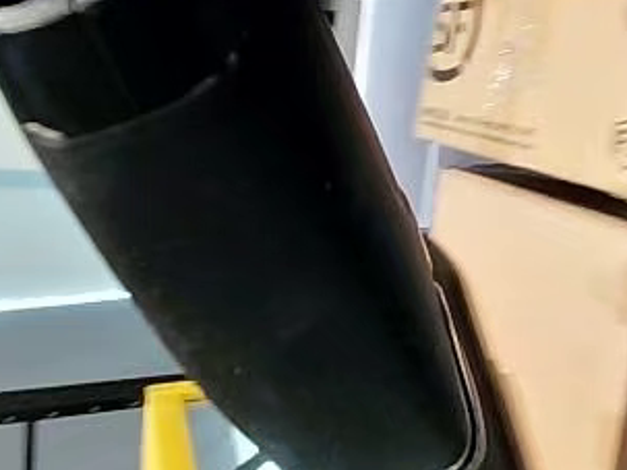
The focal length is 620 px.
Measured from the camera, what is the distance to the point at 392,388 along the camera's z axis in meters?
0.080

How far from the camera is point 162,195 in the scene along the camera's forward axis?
59 millimetres

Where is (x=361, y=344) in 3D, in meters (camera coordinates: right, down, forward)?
(0.006, 0.012, 0.074)

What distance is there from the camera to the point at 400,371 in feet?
0.259

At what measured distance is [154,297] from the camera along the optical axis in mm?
67

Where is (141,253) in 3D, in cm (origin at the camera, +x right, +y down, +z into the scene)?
(-1.6, 0.1, 6.3)

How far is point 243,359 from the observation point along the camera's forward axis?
73mm

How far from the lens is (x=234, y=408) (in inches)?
3.09

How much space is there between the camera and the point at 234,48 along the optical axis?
5.2cm

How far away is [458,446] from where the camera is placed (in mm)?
94

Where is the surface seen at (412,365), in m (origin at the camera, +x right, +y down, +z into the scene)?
(0.013, 0.016, 0.079)

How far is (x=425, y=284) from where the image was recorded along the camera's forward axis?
0.258 ft
